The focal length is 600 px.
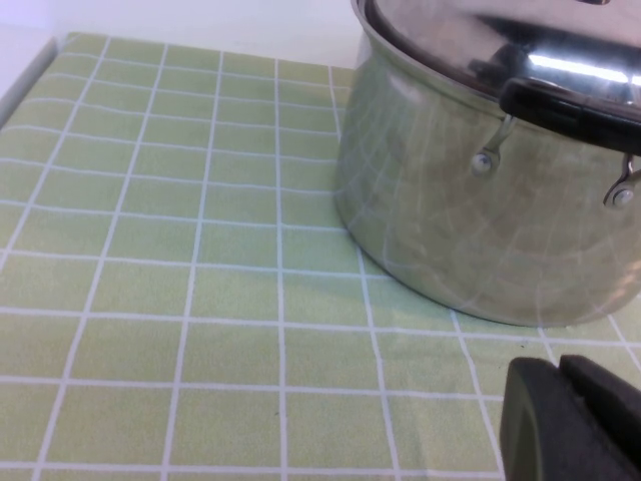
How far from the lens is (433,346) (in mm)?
339

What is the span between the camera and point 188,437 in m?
0.275

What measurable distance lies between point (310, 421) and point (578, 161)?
0.170m

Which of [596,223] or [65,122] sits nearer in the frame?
[596,223]

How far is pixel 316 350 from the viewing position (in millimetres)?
325

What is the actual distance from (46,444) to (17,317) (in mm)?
79

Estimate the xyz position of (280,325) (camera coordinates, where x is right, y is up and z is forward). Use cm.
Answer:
(-2.0, -4.2, 33.5)

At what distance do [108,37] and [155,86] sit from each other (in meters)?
0.108

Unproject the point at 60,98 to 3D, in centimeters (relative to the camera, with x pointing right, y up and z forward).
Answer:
(-20.5, 12.0, 48.9)

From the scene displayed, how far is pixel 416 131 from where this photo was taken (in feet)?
1.006

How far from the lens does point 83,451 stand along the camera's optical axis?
0.262 meters

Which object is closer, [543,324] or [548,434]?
[548,434]

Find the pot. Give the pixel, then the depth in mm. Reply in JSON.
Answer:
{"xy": [480, 210], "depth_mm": 307}

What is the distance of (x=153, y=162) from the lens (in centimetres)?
43.8

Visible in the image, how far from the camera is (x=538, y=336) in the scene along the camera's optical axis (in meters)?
0.358

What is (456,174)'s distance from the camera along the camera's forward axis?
30.1cm

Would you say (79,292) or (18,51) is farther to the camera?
(18,51)
